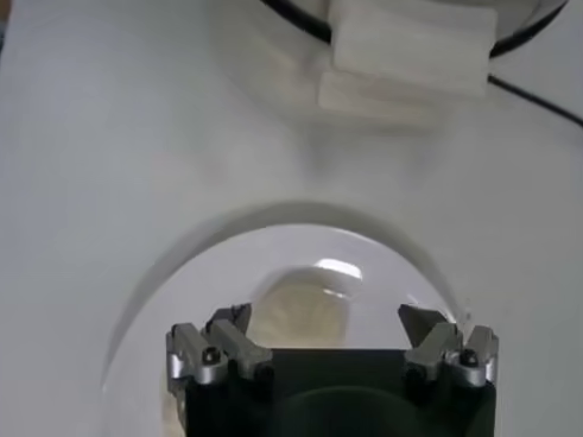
**Not the pixel distance, the real one: how far is the point at (x=311, y=238) from the bun seen at (x=298, y=312), in inches?**
My estimate is 3 inches.

**Which is farther from the spot the photo was taken from, the point at (x=481, y=137) or the point at (x=170, y=416)?**
I think the point at (x=481, y=137).

**What is the true 3D distance from the point at (x=556, y=124) to the point at (x=338, y=334), in inches?**
Close to 13 inches.

**What's the camera's distance to the bun seen at (x=298, y=312), in inches?**
Estimated at 14 inches.

